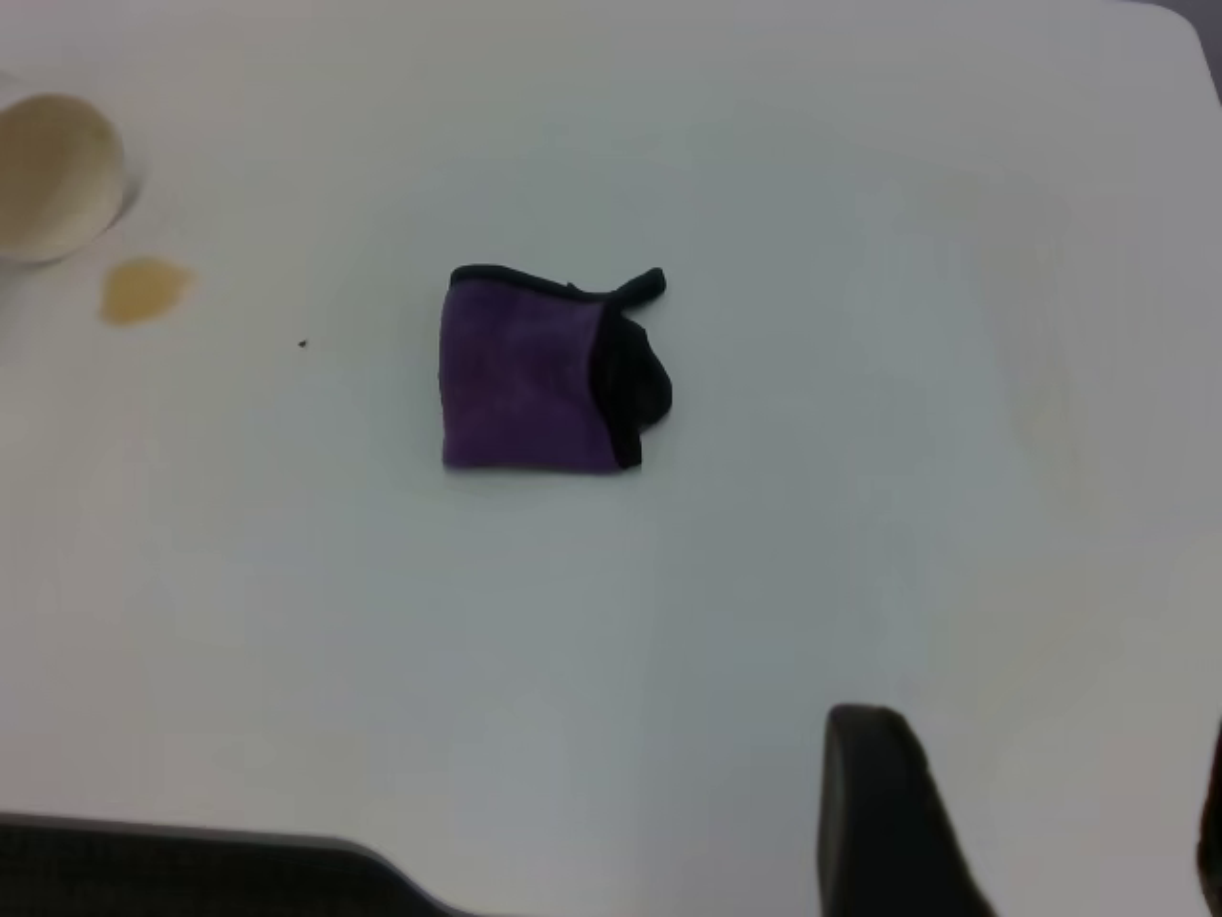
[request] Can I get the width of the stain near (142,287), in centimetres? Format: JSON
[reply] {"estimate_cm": 4.2}
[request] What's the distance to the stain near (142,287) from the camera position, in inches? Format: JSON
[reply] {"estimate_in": 23.9}
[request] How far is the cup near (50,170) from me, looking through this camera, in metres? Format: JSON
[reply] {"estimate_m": 0.620}
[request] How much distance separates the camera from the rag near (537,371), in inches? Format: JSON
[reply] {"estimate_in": 22.4}
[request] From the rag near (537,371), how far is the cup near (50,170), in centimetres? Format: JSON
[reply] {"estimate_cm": 28.6}
